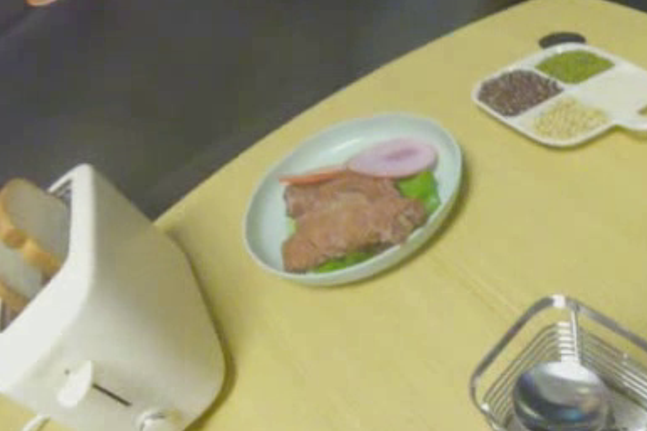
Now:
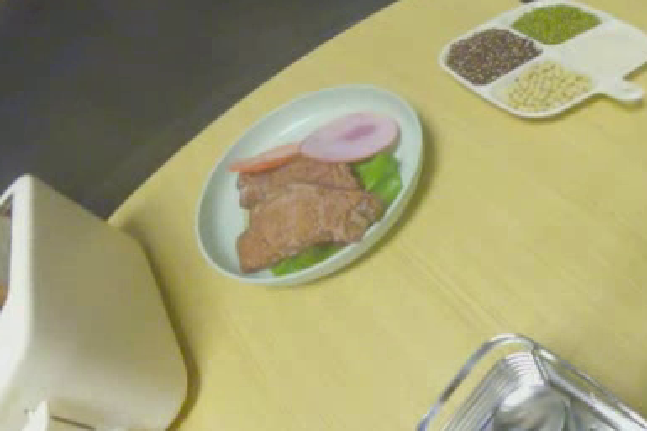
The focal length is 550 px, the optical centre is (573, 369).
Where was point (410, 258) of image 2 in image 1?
[448, 263]
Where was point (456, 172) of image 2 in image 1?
[489, 190]
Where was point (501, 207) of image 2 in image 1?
[532, 221]
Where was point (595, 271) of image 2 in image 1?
[618, 275]
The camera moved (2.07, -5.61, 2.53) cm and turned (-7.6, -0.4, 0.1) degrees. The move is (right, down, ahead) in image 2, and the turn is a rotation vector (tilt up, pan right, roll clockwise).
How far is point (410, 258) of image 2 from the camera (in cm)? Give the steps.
Same point in image 1: (448, 263)
Lens distortion: too large to triangulate
Depth ≈ 36.5 cm
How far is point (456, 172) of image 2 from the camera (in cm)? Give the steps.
Same point in image 1: (489, 190)
Lens distortion: too large to triangulate
Depth ≈ 38.5 cm
